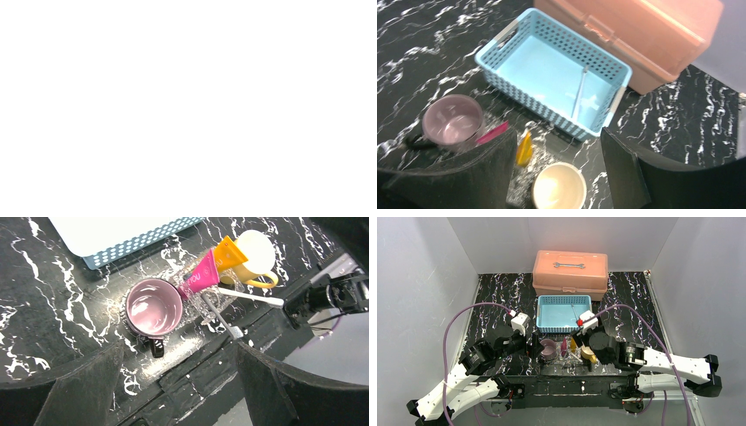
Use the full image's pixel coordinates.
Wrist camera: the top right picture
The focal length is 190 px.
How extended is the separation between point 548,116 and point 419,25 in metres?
0.393

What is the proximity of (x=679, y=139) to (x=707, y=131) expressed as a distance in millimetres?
112

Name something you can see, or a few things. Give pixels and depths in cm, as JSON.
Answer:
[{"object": "yellow mug", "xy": [559, 189], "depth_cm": 29.2}]

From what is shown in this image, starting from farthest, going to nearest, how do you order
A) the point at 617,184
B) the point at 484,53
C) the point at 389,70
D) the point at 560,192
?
the point at 389,70
the point at 484,53
the point at 560,192
the point at 617,184

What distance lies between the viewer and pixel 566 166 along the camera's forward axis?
11.76 inches

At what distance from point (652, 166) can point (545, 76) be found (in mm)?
432

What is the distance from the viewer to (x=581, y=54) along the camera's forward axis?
19.48 inches

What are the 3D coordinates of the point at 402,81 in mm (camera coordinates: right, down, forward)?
(-339, -54, 396)

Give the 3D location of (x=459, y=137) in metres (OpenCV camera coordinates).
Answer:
(-0.203, 0.062, 0.372)

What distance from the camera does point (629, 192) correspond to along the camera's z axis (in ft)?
0.294

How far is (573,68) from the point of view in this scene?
20.24 inches

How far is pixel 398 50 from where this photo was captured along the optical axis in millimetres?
423

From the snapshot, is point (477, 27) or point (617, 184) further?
point (477, 27)

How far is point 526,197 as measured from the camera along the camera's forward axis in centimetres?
36.1

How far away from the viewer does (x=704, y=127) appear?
543 mm

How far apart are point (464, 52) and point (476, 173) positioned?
0.463 meters

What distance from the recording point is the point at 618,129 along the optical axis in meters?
0.472

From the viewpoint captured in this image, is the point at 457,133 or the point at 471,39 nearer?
the point at 457,133
